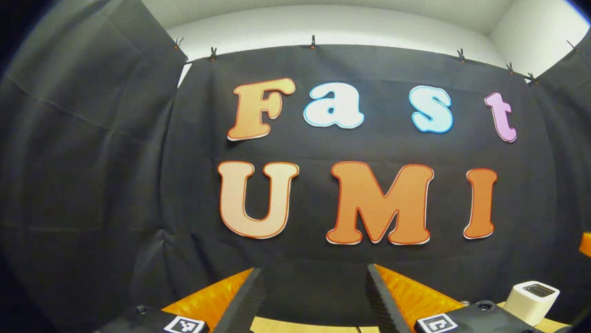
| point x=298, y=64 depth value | 909 millimeters. |
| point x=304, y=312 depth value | 651 millimeters. |
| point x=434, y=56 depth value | 797 millimeters. |
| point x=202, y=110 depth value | 903 millimeters. |
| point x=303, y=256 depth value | 686 millimeters. |
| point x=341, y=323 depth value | 614 millimeters. |
